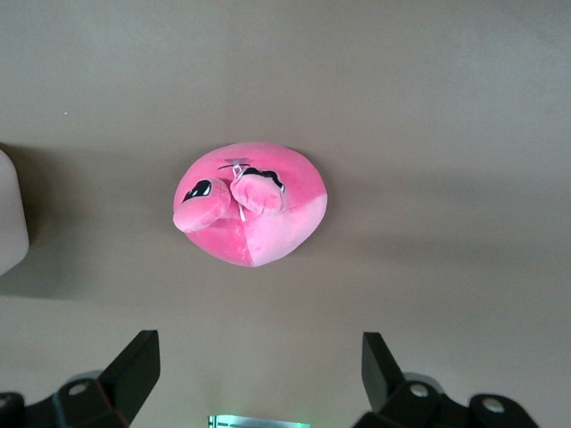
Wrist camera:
Can you tell how far the surface at (442,116) is from the camera?
452 mm

The surface at (213,272) from the surface at (372,209), distance?
263 mm

Which of the surface at (372,209) and the surface at (168,375) is the camera farther from?
the surface at (168,375)

I need to know: is the surface at (210,362) nearer the camera than the surface at (107,114) is? (yes/no)
no

